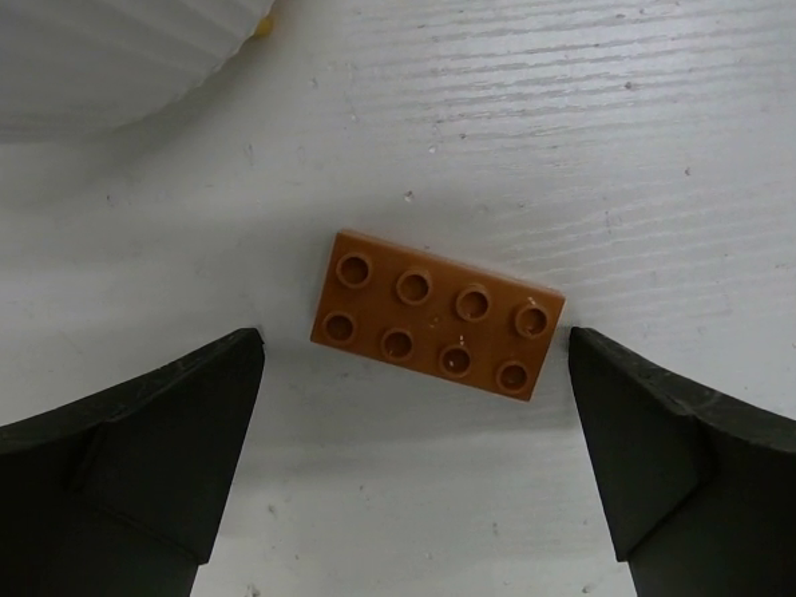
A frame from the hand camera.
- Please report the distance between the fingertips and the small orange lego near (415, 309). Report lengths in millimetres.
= 12
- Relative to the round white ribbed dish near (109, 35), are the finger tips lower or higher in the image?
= lower
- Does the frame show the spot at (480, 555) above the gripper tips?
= no
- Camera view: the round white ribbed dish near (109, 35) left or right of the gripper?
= left
